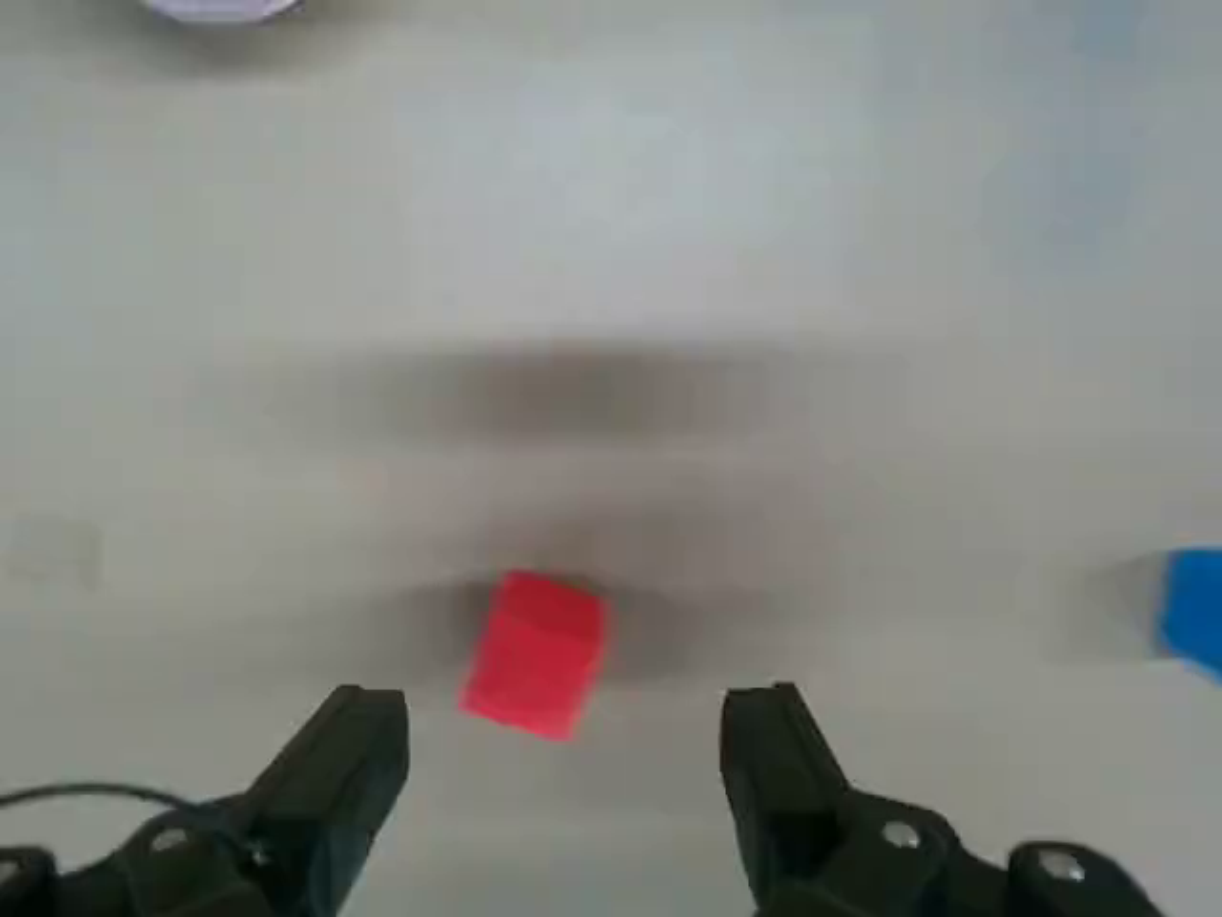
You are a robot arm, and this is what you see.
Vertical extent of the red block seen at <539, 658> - 3.6cm
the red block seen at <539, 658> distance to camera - 21.4cm
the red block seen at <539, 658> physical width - 3.4cm
